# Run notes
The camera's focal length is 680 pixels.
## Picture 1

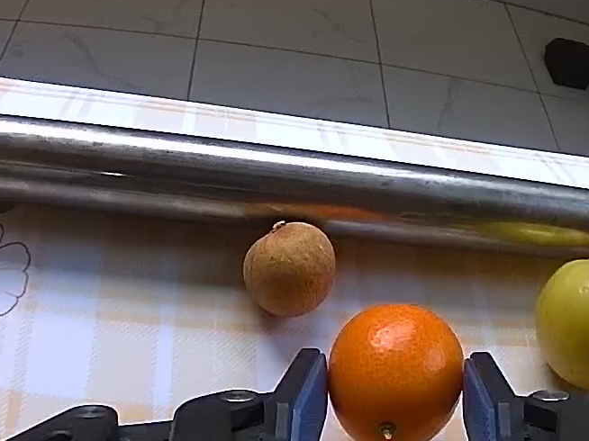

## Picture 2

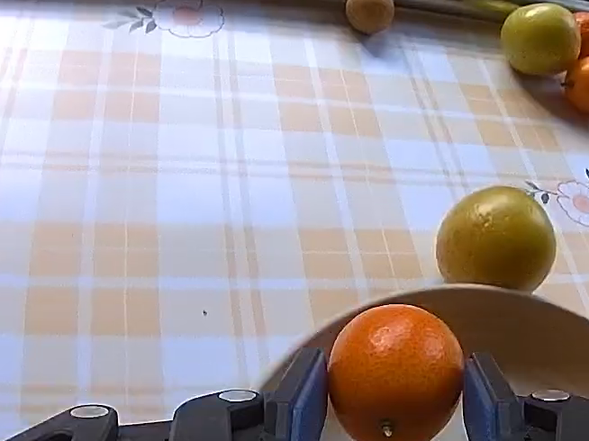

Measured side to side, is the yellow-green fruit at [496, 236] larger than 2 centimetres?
Yes

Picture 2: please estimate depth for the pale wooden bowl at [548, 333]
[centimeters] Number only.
24.8

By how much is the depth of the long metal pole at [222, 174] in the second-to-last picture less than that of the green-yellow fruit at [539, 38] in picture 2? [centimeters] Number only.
16.9

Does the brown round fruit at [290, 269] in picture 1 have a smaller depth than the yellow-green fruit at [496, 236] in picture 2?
Yes

